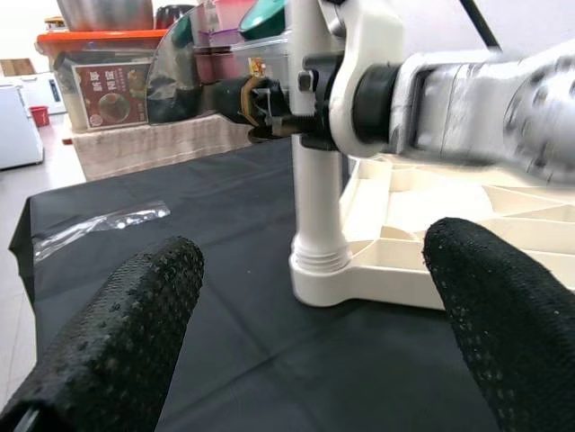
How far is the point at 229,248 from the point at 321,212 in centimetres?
15.8

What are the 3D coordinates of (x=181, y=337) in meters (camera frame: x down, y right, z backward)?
(0.028, -0.025, -0.083)

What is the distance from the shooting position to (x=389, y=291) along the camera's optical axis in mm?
303

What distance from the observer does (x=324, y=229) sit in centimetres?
29.4

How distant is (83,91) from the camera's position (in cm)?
106.1

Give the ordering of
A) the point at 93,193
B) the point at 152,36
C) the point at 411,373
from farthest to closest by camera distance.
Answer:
1. the point at 152,36
2. the point at 93,193
3. the point at 411,373

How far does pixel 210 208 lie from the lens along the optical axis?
1.679 feet

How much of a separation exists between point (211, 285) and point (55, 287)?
0.159 m

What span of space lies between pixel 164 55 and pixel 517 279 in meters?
1.250

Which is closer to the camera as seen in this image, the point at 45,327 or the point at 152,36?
the point at 45,327

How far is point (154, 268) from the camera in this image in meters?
0.076

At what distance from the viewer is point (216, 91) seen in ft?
0.768

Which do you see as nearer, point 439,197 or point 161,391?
point 161,391

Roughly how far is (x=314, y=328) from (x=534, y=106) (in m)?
0.213

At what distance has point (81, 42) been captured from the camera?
3.369 ft

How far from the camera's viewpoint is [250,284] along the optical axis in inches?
13.65

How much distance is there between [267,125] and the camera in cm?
22.2

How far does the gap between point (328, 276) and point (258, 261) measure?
0.337ft

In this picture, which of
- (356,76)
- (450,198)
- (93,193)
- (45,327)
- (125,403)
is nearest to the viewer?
(125,403)

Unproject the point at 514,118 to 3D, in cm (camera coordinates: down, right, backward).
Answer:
(-3.9, 9.3, -15.3)

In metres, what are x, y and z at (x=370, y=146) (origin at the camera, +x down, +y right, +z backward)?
(-0.038, 0.047, -0.214)

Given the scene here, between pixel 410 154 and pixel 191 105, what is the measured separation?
1175mm
